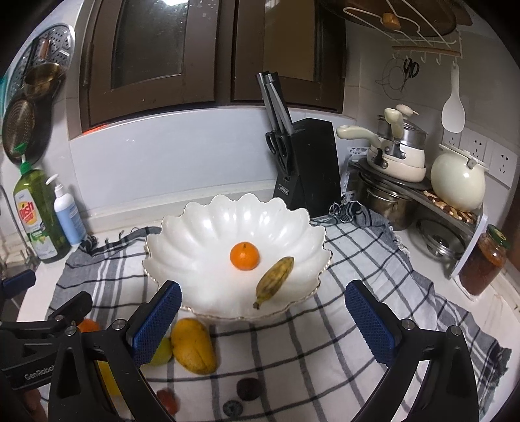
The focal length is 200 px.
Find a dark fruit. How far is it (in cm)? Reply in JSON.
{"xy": [248, 388], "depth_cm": 15.5}
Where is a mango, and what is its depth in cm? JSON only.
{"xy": [193, 345], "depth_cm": 18.4}
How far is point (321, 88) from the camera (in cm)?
48.7
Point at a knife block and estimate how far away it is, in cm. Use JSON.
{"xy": [305, 172], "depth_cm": 39.9}
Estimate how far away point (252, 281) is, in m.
0.30
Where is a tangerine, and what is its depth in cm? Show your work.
Pixel: (244, 255)
Edges: (229, 256), (259, 256)
Apparent span = 259 − 229 = 30 px
Actual span ≈ 4.7 cm
Distance from the camera = focal length × actual span ÷ apparent span = 200 × 4.7 ÷ 30 = 31.3 cm
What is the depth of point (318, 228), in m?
0.32
